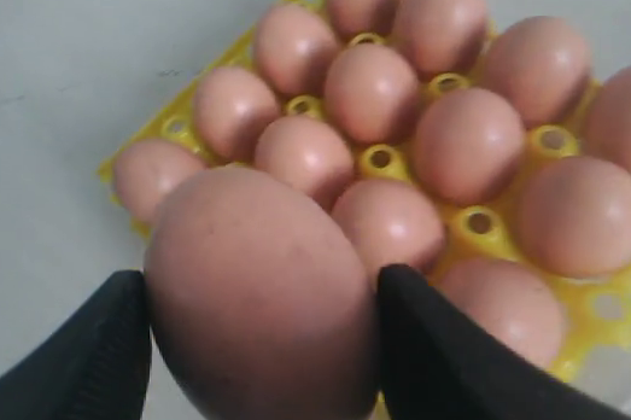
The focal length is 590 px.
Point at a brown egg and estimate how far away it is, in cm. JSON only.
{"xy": [577, 227], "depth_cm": 20.7}
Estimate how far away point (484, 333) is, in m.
0.090
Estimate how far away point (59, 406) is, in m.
0.072
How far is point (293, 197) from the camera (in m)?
0.112
